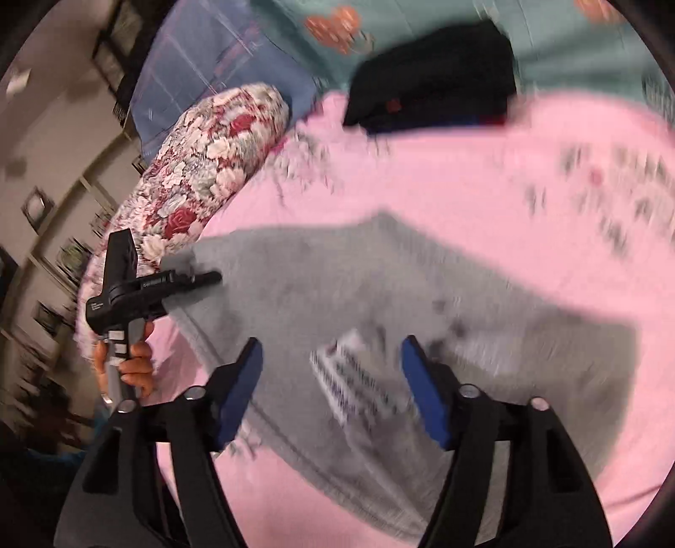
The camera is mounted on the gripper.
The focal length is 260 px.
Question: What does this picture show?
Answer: A wide-angle view shows a gripper with two blue-tipped fingers over a grey cloth item on a pink bed, with a hand holding a black device at the left.

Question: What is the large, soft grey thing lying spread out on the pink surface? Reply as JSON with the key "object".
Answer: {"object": "piece of grey cloth, possibly a garment"}

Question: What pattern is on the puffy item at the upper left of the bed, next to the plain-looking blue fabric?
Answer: It has a dense floral pattern of red, pink and white flowers with some green.

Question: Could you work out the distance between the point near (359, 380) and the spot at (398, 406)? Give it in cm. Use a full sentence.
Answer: The Euclidean distance from the point near (359, 380) to the spot at (398, 406) measures 3.5 cm.

